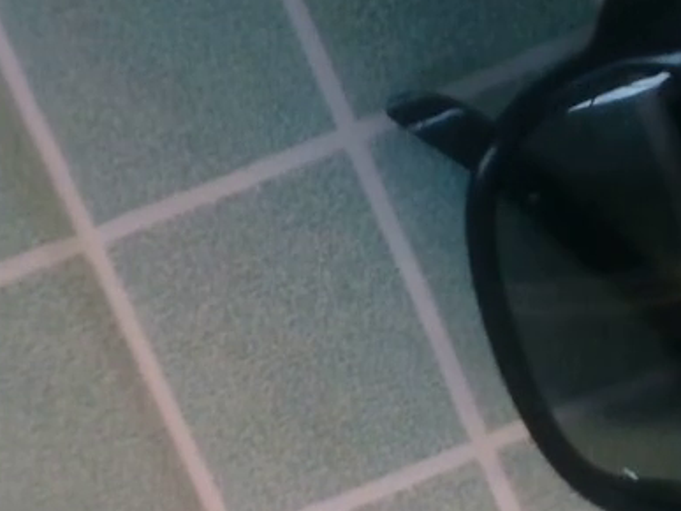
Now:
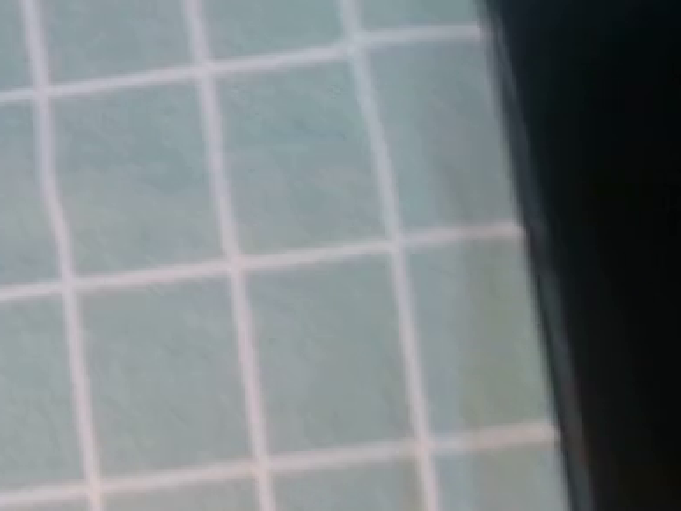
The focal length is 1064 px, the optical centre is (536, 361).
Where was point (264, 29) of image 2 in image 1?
out of view
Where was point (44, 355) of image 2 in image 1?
out of view
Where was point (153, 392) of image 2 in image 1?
out of view
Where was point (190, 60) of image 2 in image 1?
out of view
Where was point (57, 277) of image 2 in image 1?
out of view
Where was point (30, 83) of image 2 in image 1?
out of view
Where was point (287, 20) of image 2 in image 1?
out of view
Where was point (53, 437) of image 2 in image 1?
out of view
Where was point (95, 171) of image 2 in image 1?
out of view
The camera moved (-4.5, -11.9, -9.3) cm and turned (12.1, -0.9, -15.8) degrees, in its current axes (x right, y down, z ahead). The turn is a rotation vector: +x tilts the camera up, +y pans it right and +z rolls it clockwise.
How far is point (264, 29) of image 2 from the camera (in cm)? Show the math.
In image 1: out of view, so can't triangulate
Estimated depth ≈ 27.8 cm
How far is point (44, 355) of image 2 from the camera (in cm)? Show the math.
In image 1: out of view, so can't triangulate
Estimated depth ≈ 26.8 cm
